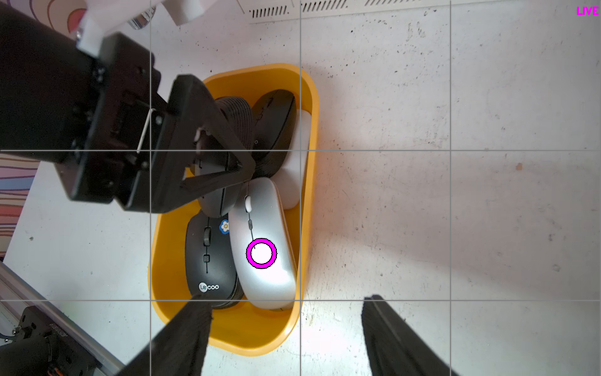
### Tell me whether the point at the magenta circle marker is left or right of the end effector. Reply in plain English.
Going by the photo, left.

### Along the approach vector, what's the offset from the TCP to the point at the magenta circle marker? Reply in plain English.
Approximately 7.7 centimeters.

